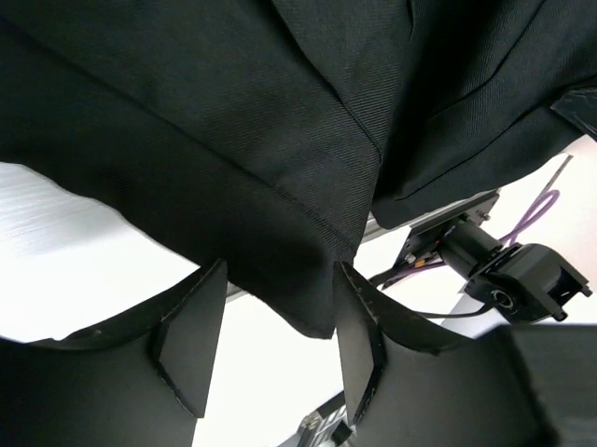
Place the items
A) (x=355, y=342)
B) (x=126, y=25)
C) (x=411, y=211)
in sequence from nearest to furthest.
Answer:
(x=355, y=342) < (x=126, y=25) < (x=411, y=211)

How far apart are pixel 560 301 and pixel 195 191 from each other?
391mm

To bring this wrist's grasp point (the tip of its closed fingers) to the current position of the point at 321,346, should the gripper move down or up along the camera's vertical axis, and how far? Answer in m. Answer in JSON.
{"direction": "down", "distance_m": 0.149}

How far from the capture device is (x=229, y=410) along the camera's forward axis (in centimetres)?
45.3

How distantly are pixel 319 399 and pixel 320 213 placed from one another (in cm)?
64.7

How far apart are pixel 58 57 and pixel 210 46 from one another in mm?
52

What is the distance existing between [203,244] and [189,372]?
7.9cm

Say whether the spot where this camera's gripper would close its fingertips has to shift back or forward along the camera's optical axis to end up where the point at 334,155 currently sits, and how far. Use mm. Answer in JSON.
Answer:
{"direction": "forward", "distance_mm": 32}

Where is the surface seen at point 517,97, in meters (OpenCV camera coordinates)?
(0.127, -0.073, 0.204)

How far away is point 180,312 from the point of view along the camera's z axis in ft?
0.30

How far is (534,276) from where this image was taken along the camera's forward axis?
1.225ft

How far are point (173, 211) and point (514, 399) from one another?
150 millimetres

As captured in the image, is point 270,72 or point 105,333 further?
point 270,72

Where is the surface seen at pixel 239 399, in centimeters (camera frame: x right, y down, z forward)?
(-6.6, 21.6, 45.2)

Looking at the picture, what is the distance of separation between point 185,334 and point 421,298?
1.901 ft

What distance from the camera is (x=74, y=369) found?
0.158 ft

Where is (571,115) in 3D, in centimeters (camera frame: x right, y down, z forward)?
(16.4, -6.6, 21.3)

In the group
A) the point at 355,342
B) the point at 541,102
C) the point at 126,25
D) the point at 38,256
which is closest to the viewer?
the point at 355,342

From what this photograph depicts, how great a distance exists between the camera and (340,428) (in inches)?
36.01

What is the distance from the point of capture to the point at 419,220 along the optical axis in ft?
1.29

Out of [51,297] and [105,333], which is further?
[51,297]

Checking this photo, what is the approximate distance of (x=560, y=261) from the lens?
0.39 metres

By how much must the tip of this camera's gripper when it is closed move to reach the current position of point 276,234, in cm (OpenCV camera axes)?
(-0.2, -1.3, 2.6)

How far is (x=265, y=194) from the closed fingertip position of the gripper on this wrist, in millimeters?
38

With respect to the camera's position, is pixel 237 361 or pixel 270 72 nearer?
pixel 270 72

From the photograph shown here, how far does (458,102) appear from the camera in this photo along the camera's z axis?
0.20 metres

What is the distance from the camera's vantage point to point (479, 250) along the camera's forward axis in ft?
1.40
